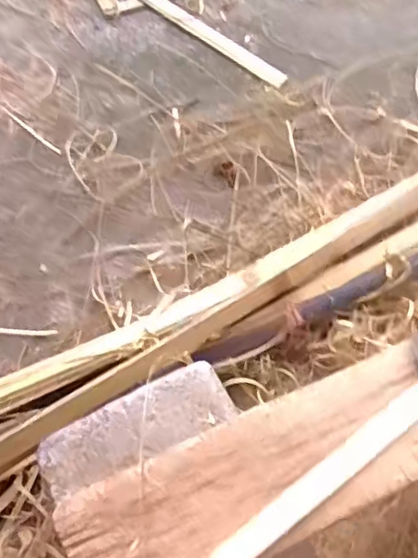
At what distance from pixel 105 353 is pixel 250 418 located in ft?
0.694

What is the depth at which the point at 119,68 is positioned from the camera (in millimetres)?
990

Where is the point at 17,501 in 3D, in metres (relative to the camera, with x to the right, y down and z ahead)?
(-0.207, 0.241, 0.657)

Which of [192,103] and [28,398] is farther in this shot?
[192,103]

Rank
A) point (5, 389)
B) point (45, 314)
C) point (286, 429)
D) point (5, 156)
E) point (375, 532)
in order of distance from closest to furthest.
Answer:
point (286, 429) < point (375, 532) < point (5, 389) < point (45, 314) < point (5, 156)

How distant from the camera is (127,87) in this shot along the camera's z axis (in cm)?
96.9

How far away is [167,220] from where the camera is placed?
0.843m

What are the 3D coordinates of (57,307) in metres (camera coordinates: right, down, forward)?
(-0.191, 0.039, 0.797)

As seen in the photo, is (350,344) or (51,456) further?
(350,344)

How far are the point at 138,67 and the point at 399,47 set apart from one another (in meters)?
0.399

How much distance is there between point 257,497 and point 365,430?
118mm

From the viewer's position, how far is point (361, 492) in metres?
0.508

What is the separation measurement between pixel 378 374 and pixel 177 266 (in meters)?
0.328

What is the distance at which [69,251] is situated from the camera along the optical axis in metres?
0.840

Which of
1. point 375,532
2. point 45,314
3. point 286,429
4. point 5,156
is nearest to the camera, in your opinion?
point 286,429

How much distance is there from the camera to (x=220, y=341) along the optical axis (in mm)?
697

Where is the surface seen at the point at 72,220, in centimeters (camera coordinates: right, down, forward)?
(-18.3, -7.6, 86.2)

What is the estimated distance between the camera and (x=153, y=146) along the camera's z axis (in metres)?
0.906

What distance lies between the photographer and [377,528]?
0.604m

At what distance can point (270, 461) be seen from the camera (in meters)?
0.531

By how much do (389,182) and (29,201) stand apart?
1.625 ft

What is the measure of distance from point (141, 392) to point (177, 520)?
0.157m

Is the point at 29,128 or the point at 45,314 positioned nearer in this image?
the point at 45,314
